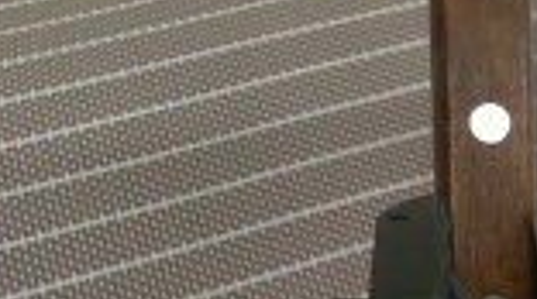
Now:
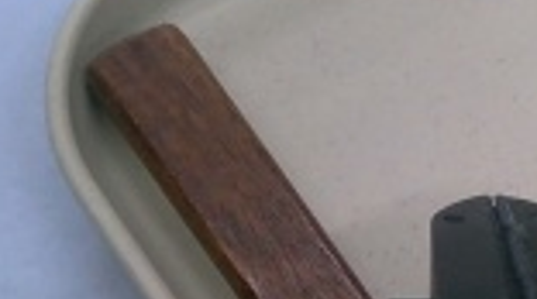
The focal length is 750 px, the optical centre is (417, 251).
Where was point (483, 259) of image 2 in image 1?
on the gripper
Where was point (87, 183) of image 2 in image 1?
out of view
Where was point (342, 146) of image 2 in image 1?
out of view
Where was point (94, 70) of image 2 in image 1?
out of view
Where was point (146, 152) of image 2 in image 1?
out of view
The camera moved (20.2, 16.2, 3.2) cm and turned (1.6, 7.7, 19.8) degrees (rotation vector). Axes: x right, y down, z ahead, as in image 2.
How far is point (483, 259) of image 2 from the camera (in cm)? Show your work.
In image 1: it moves with the camera, so can't triangulate
Depth by eye ~ 8.6 cm
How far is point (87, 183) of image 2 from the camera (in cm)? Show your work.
In image 1: out of view, so can't triangulate
Depth by eye ~ 10.5 cm
